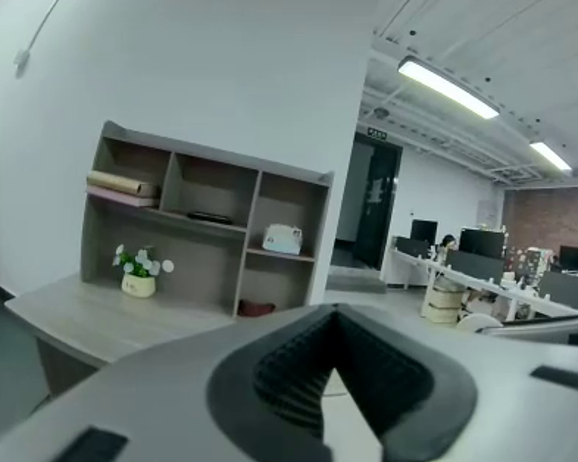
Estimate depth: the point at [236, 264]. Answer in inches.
34.2 in

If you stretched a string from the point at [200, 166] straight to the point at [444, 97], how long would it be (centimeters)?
294.6 cm

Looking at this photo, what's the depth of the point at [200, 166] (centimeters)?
80.8 cm

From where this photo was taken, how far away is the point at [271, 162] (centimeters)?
82.3 cm

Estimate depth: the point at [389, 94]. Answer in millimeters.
2174 mm

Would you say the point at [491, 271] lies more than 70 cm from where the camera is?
yes

